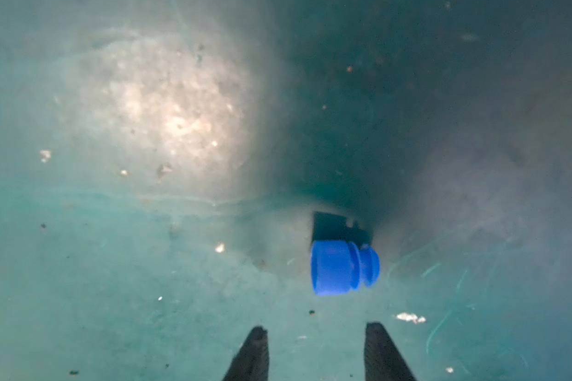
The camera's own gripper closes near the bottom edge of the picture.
What's the horizontal offset of the ribbed blue stopper seen at 343,268 from the tool tip in this view? Use a full sentence.
The arm's lateral step to align the jaws with the ribbed blue stopper seen at 343,268 is 10 millimeters right.

How far ahead along the tool axis is the ribbed blue stopper seen at 343,268 from the TCP? Use a full sentence.
Looking down the gripper's axis, the fingertips are behind the ribbed blue stopper seen at 343,268 by 9 millimeters.

